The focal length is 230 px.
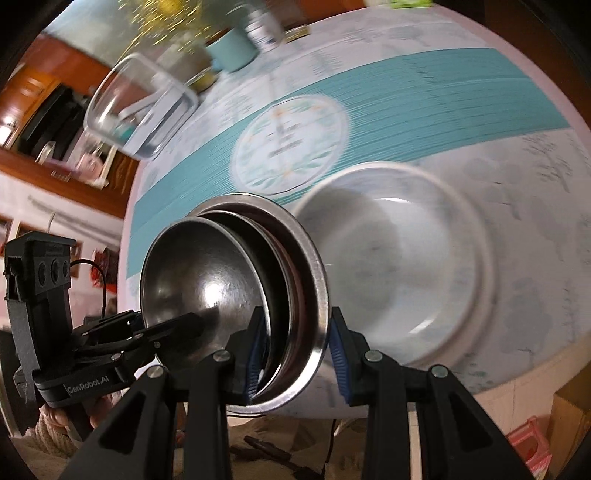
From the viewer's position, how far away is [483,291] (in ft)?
0.501

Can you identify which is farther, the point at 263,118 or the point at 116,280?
the point at 116,280

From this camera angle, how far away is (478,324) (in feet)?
0.486

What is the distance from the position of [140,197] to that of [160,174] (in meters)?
0.103

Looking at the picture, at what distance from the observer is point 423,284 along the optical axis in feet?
0.600

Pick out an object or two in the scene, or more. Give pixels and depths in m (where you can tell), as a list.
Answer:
- round printed emblem (291,144): 0.292 m
- teal mug (231,50)
- clear plastic container (140,107)

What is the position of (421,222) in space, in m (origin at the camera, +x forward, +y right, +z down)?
(0.195, 0.122, -0.031)

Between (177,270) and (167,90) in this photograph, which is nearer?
(177,270)

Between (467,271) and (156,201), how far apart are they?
1.905ft

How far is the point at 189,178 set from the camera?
395mm

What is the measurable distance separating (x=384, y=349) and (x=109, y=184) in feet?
5.284

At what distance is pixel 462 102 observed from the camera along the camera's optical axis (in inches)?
7.37

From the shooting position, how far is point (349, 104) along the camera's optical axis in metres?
0.265

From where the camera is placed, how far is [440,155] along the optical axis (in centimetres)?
19.6

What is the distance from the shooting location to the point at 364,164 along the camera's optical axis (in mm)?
216

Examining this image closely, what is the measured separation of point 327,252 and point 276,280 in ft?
0.423

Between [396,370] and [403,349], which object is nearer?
[396,370]

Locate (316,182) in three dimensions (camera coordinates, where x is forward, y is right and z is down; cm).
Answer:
(25.9, 2.3, -8.5)
